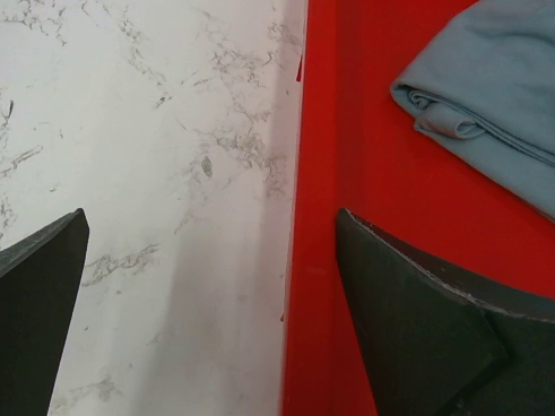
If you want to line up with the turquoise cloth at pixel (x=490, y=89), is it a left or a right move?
right
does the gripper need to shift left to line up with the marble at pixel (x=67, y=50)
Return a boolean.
true
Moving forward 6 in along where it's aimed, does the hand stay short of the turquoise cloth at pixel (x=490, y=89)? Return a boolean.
false
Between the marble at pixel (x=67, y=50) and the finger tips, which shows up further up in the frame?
the marble at pixel (x=67, y=50)
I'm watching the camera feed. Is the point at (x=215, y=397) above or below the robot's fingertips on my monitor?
below
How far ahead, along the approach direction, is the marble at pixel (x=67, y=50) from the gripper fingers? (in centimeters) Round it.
~17 cm
